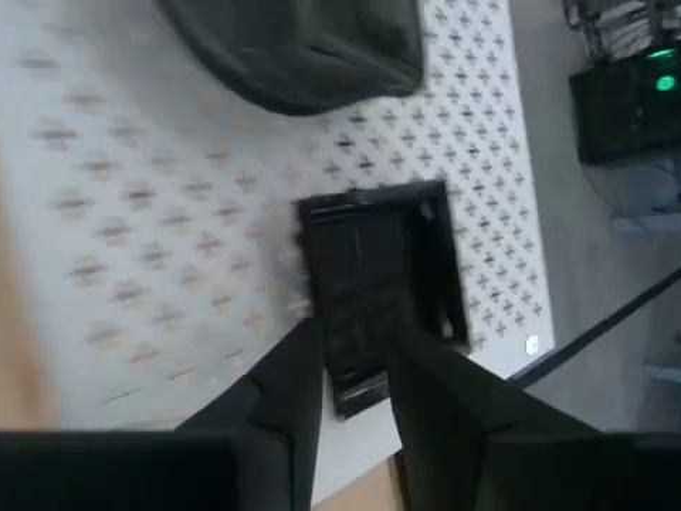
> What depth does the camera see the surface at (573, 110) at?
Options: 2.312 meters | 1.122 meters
2.312 meters
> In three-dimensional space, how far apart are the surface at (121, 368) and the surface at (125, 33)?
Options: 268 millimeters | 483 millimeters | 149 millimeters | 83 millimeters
83 millimeters
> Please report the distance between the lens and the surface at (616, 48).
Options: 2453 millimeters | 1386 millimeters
2453 millimeters
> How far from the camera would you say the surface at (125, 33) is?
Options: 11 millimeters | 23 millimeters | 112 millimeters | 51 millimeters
112 millimeters
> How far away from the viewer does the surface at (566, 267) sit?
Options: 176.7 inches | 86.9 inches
86.9 inches
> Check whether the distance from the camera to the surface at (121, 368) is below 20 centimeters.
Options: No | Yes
Yes
